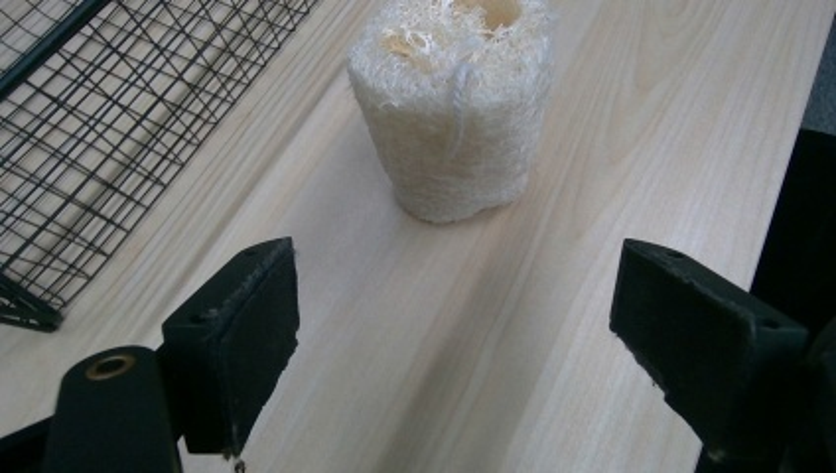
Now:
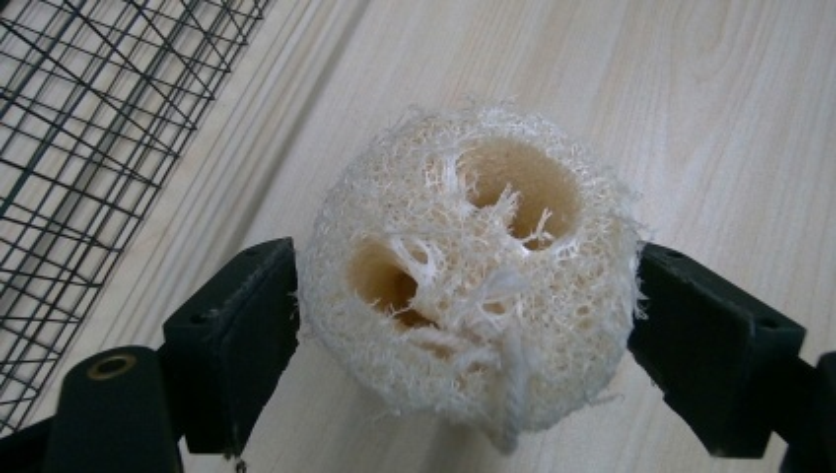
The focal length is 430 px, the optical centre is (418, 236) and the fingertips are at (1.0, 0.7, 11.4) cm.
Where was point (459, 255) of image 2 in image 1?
[443, 37]
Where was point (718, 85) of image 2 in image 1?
[680, 42]
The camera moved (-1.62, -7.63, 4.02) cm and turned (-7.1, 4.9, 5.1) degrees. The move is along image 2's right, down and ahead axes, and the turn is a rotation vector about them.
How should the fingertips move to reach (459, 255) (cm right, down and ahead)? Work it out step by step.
Match in image 1: (443, 37)
Lens distortion: small
Corrected for the turn = (443, 37) rotated by (7.1, -4.9, -5.1) degrees = (385, -32)
Parallax in y = -32 − 255 = -287 px
Pixels from centre = -32 − 236 = -268 px
Depth = (focal length × move down − pixels from centre × move ahead) ÷ parallax = (430 × (-7.63) − (-268) × 4.02) ÷ (-287) = (-3280.9 − (-1077.36)) ÷ (-287) = -2203.54 ÷ (-287) = 7.7 cm
Right of the camera = (x − centre x) × depth ÷ focal length = (459 − 418) × 7.7 ÷ 430 = 0.7 cm
Down from the camera = (y − centre y) × depth ÷ focal length = (255 − 236) × 7.7 ÷ 430 = 0.3 cm
From the fingertips = (right, down, depth) − fingertips = (0.7, 0.3, 7.7) − (1.0, 0.7, 11.4) = (-0.3, -0.4, -3.7) cm
Would closing now pinch that exact spot? maybe
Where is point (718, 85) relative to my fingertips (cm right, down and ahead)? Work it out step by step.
Match in image 1: (680, 42)
Lens distortion: small
Corrected for the turn = (680, 42) rotated by (7.1, -4.9, -5.1) degrees = (627, -37)
Parallax in y = -37 − 85 = -122 px
Pixels from centre = -37 − 236 = -273 px
Depth = (focal length × move down − pixels from centre × move ahead) ÷ parallax = (430 × (-7.63) − (-273) × 4.02) ÷ (-122) = (-3280.9 − (-1097.46)) ÷ (-122) = -2183.44 ÷ (-122) = 17.9 cm
Right of the camera ≈ 12.7 cm
Down from the camera ≈ -6.4 cm
From the fingertips = (right, down, depth) − fingertips = (12.7, -6.4, 17.9) − (1.0, 0.7, 11.4) = (11.7, -7.1, 6.5) cm
Would closing now pinch that exact spot? no
